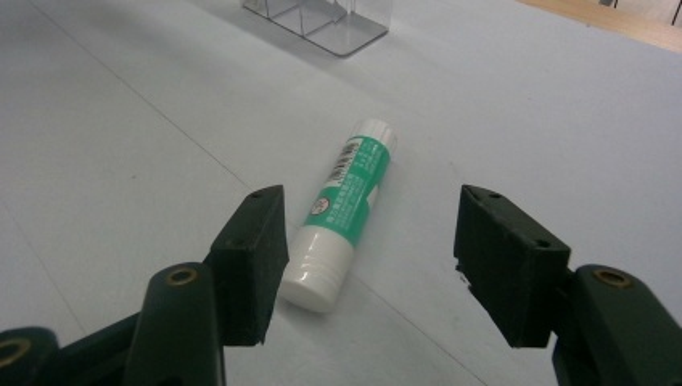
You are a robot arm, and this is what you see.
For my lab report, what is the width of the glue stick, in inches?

0.9 inches

